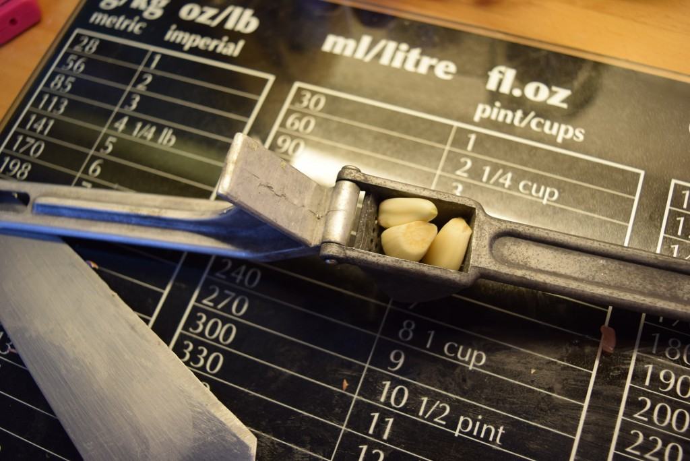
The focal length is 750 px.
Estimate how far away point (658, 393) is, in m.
0.267
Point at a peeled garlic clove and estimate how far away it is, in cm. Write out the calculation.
Position in the image: (405, 211)
Edges: (379, 213), (437, 209)
Size in the image = √((437 − 379)² + (213 − 209)²) = 58 px
Physical size ≈ 2.0 cm
Depth = focal length × physical size / size in the image = 750 × 2.0 / 58 = 25.9 cm
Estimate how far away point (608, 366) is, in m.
0.271
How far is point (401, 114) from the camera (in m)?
0.319
